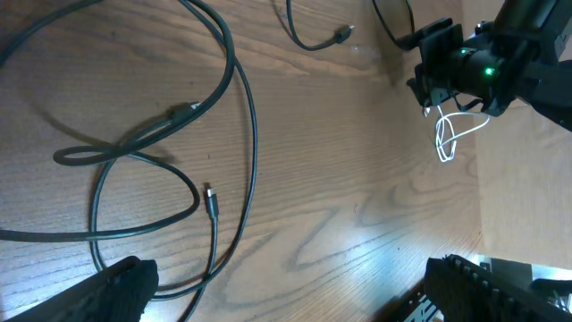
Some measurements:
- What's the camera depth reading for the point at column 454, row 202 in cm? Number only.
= 67.9
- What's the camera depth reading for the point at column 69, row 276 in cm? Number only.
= 20.4
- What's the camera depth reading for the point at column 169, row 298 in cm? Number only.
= 24.7
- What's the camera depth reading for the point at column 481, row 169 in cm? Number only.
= 78.9
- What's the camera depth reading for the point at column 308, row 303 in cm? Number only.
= 35.7
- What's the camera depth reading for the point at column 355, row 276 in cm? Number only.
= 42.0
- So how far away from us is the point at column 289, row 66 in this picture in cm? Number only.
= 34.5
